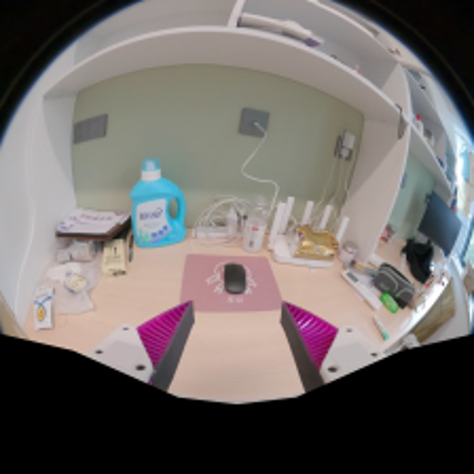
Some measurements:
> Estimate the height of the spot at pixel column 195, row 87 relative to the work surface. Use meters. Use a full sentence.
Relative to the work surface, the height of the spot at pixel column 195, row 87 is 0.511m.
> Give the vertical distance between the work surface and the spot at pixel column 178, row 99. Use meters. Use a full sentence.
The spot at pixel column 178, row 99 is 0.469m above the work surface.
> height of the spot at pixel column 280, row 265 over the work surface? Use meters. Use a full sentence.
Measured up from the work surface, the spot at pixel column 280, row 265 is at 0.000m.
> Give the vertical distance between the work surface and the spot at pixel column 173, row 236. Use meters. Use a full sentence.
Measured up from the work surface, the spot at pixel column 173, row 236 is at 0.033m.
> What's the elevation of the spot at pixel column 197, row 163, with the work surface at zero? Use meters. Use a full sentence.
The spot at pixel column 197, row 163 is 0.247m above the work surface.
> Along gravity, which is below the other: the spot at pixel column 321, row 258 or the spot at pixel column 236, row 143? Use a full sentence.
Of the spot at pixel column 321, row 258 and the spot at pixel column 236, row 143, the spot at pixel column 321, row 258 is lower.
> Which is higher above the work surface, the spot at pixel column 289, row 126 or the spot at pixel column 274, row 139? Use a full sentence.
The one that's higher is the spot at pixel column 289, row 126.
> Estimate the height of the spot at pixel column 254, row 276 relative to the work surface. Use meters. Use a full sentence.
Measured up from the work surface, the spot at pixel column 254, row 276 is at 0.000m.
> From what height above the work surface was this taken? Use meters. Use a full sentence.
The camera is 0.372m above the work surface.
